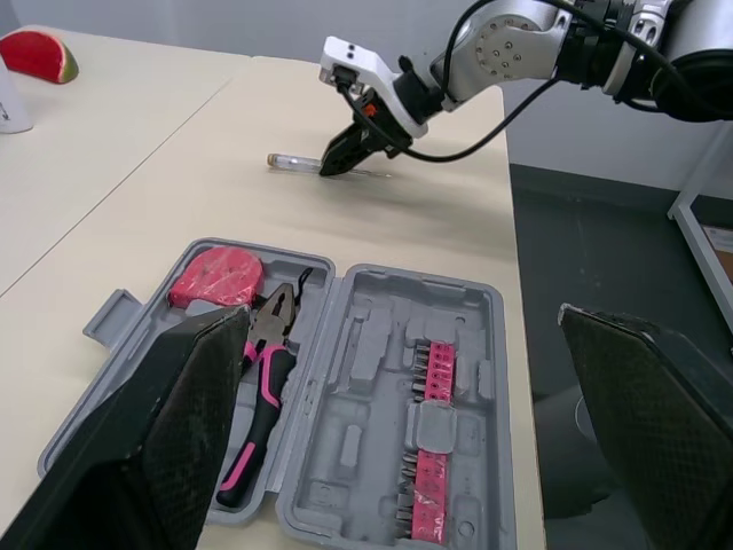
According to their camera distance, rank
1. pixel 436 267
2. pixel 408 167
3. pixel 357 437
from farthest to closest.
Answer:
pixel 408 167 → pixel 436 267 → pixel 357 437

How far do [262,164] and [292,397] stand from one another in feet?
0.99

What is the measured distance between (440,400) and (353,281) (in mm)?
111

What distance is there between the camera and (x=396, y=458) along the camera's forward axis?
26.0cm

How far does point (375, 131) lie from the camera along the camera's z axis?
1.341 feet

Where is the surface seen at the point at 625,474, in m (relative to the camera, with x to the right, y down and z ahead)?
(0.044, 0.034, 0.077)

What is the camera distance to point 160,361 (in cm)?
6.9

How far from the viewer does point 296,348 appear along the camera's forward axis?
30.3 cm

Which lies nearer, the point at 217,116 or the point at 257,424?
the point at 257,424

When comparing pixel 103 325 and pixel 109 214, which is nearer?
pixel 103 325

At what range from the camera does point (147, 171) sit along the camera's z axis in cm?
46.6

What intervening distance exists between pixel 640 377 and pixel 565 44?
1.061 ft

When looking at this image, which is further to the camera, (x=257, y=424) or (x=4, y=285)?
(x=4, y=285)

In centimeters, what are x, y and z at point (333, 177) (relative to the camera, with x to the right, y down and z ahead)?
(-3.8, -10.7, 47.9)

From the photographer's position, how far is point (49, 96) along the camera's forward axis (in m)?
0.58

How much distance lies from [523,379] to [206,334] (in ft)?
0.91

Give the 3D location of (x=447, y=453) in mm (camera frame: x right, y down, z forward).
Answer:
(43, 97, 249)

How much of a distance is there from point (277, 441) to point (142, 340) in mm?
121

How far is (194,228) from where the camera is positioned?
40.6 cm

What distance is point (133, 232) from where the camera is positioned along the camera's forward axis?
0.40 meters

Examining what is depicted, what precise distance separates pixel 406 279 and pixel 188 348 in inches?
11.02

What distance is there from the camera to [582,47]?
31.9 cm

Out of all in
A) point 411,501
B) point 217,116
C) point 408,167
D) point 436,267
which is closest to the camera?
point 411,501
